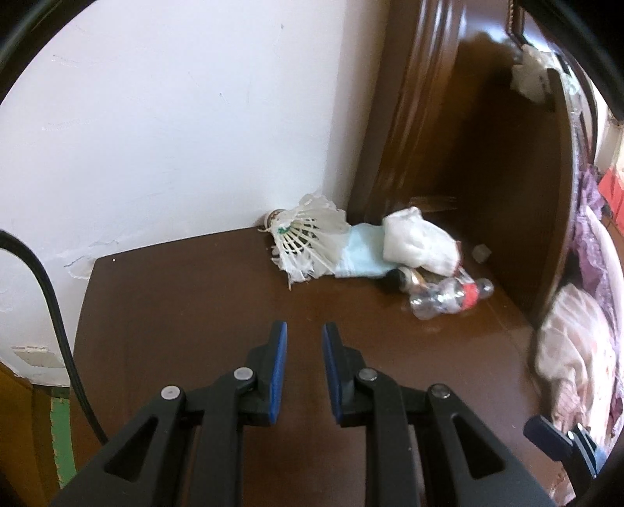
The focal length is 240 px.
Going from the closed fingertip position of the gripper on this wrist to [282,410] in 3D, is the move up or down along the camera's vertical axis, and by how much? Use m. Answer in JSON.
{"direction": "down", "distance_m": 0.052}

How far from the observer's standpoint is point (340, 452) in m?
0.107

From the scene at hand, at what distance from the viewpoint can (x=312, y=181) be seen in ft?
0.735

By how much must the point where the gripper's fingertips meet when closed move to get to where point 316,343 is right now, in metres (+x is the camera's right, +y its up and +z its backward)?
(0.010, -0.018, -0.028)

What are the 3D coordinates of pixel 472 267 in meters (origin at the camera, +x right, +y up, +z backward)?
(0.201, -0.002, -0.230)

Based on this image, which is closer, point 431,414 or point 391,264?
point 431,414

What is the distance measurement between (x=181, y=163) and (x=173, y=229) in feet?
0.222

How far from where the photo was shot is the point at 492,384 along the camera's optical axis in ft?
0.442

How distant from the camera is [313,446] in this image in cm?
11.0

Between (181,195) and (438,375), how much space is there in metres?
0.257

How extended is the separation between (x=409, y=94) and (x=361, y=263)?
0.149 m

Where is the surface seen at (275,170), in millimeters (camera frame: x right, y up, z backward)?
(-24, 85, -203)

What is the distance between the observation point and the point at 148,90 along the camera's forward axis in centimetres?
11.1

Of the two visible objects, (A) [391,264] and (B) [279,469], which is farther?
(A) [391,264]

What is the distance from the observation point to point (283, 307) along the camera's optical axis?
0.176 meters

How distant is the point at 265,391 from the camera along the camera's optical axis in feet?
0.240

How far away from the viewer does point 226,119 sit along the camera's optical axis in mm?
154

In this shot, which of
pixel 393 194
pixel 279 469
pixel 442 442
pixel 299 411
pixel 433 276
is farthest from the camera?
pixel 393 194

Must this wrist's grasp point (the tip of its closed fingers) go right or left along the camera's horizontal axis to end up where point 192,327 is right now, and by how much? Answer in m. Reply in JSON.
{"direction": "left", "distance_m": 0.078}

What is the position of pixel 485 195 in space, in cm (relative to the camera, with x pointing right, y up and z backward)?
(23.2, 8.9, -22.7)

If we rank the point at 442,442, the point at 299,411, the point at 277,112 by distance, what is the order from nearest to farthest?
1. the point at 442,442
2. the point at 299,411
3. the point at 277,112

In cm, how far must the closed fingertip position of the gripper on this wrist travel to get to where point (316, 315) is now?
4.4

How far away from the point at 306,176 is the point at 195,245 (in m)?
0.125

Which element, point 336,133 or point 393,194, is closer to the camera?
point 336,133

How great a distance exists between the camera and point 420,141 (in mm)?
180

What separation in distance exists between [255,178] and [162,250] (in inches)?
4.44

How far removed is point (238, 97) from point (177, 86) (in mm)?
49
